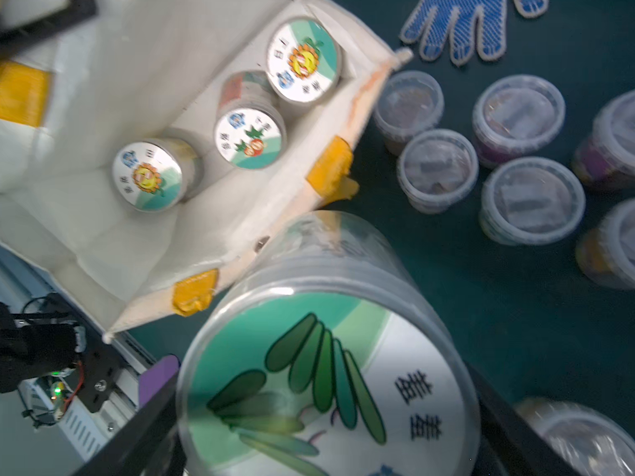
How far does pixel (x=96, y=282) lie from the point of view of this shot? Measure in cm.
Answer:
23.7 centimetres
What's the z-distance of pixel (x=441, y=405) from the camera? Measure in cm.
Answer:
7.1 centimetres
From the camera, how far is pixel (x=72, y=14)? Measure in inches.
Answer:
7.0 inches
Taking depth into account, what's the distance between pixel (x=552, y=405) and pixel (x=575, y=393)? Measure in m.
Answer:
0.062 metres
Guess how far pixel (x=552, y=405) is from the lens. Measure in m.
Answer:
0.217 metres
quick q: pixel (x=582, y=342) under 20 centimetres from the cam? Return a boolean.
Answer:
false
